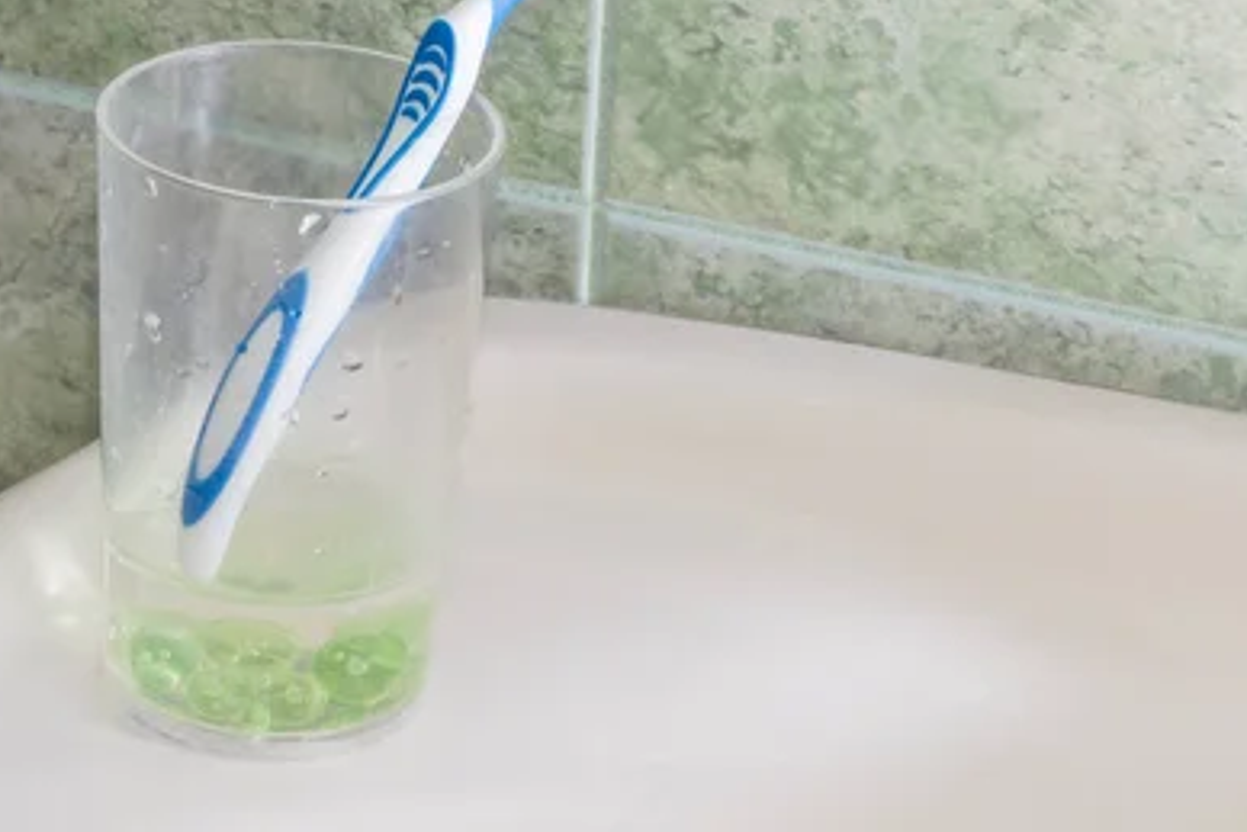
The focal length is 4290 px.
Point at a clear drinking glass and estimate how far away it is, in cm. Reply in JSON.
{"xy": [348, 428], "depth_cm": 74.3}
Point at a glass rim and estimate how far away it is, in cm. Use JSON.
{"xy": [300, 197], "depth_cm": 77.1}
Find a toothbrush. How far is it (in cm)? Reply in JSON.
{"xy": [432, 107], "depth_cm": 73.3}
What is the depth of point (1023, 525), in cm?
79.5
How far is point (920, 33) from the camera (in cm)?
81.2
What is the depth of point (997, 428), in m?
0.801
